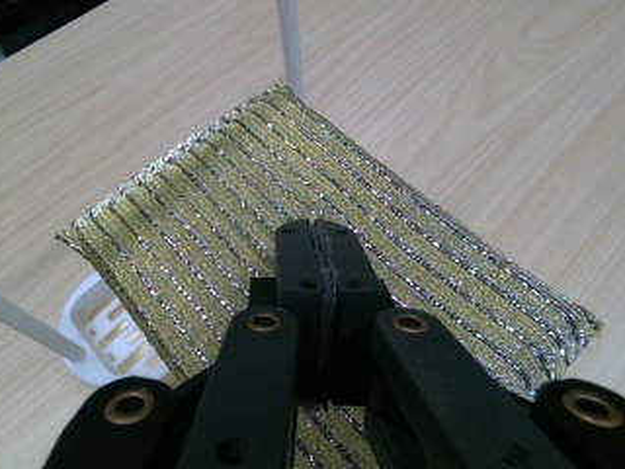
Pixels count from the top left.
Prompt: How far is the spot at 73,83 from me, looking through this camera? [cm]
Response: 33.8 centimetres

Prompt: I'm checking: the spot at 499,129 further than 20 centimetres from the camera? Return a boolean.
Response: True

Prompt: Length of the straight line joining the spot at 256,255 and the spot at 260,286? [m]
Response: 0.034 metres

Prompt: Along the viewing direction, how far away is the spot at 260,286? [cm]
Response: 9.4 centimetres

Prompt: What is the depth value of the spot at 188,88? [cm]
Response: 32.4 centimetres

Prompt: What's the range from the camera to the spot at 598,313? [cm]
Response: 21.6 centimetres

